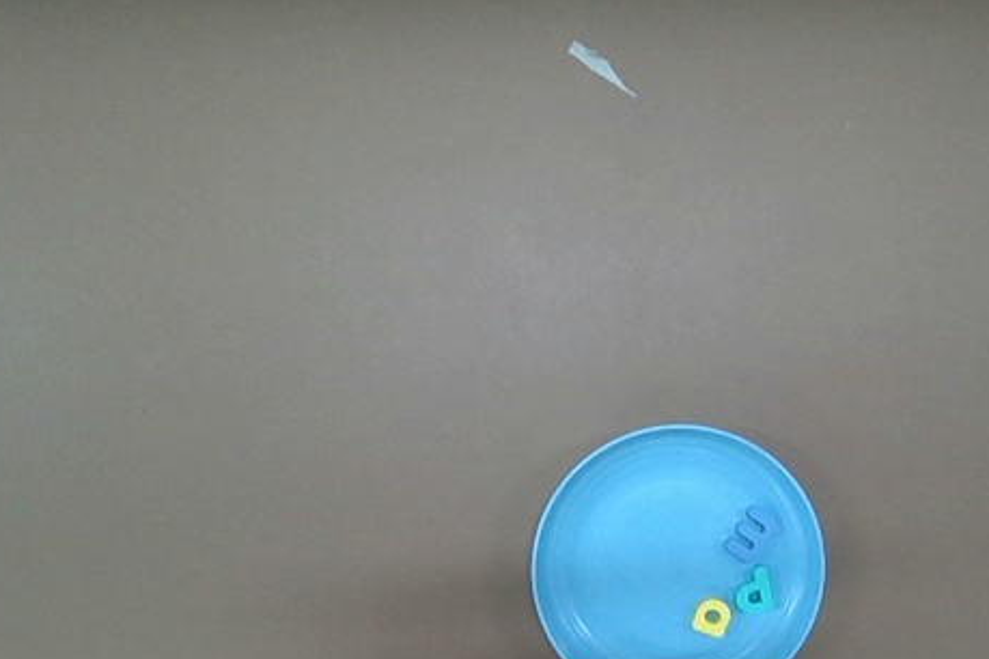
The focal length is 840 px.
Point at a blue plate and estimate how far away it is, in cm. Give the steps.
Position in the image: (679, 545)
Edge pixels: (533, 568), (824, 568)
Apparent span = 824 − 533 = 291 px
Real span ≈ 19.6 cm
Distance = focal length × real span ÷ apparent span = 840 × 19.6 ÷ 291 = 56.6 cm
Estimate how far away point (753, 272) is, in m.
0.57
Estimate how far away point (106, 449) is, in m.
0.57
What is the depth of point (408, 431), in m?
0.57
